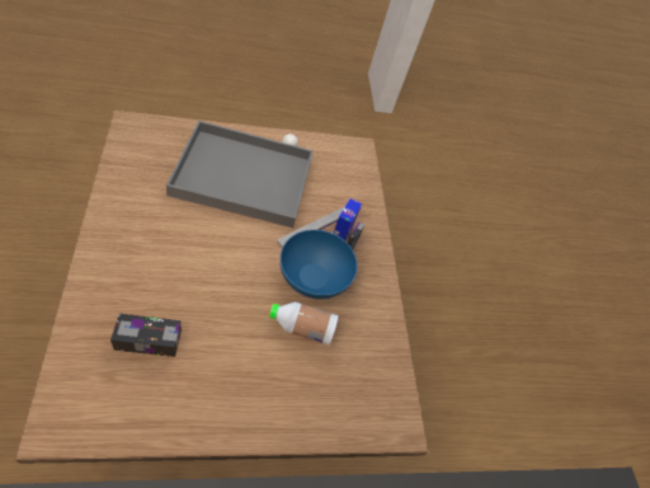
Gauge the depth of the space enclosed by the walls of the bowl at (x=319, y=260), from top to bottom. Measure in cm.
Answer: about 6.4 cm
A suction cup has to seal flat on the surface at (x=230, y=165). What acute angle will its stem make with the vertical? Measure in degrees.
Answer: about 0°
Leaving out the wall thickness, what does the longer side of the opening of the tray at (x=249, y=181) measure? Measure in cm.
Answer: about 30.0 cm
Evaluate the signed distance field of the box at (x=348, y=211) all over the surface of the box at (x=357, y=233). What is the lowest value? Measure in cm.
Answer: about 1.3 cm
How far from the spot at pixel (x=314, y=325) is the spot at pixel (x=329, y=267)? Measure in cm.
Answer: about 19.1 cm
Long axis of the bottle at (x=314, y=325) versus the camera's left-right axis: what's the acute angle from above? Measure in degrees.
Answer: about 14°
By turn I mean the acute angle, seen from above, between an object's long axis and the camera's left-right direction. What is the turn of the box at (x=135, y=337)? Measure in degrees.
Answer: about 2°
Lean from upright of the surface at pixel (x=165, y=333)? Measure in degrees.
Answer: about 90°
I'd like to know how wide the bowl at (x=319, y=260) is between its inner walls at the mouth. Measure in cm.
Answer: about 16.7 cm
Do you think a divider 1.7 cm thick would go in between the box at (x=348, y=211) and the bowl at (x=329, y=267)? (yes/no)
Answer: yes
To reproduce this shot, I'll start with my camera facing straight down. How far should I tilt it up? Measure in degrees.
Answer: about 38°
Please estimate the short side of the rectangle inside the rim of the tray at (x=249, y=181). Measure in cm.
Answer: about 23.1 cm
